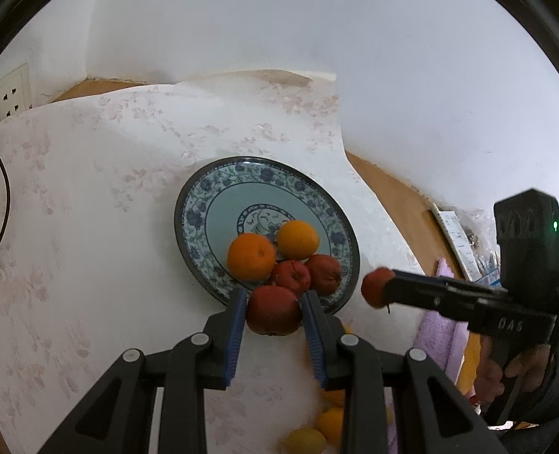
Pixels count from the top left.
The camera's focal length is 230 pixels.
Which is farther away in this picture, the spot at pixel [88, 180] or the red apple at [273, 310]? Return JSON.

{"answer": "spot at pixel [88, 180]"}

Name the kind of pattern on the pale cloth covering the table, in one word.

Floral

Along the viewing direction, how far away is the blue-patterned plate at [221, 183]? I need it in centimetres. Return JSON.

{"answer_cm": 21.6}

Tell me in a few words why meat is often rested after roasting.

To keep it juicy

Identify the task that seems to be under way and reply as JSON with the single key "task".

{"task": "moving fruit with grippers at a plate"}

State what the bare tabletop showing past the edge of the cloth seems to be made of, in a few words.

Wood or wood-look material

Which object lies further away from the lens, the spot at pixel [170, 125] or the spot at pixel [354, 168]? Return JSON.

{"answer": "spot at pixel [354, 168]"}

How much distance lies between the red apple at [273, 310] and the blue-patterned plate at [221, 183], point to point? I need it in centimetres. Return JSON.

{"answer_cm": 14.2}

